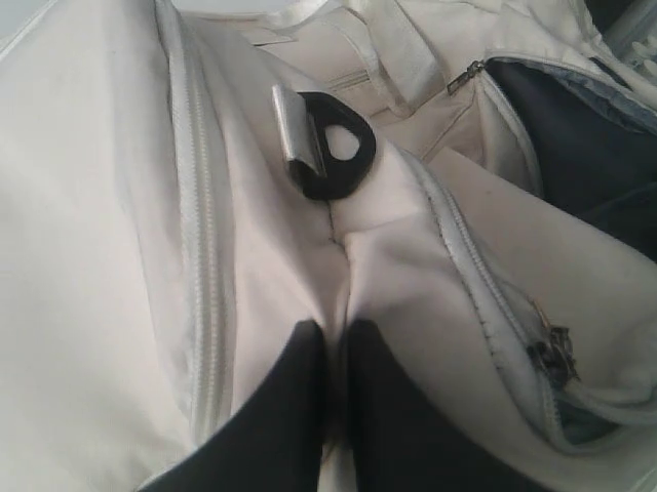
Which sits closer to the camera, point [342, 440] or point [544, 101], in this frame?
point [342, 440]
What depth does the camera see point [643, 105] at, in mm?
322
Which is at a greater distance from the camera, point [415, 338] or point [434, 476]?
point [415, 338]
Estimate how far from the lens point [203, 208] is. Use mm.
118
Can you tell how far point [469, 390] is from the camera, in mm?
117
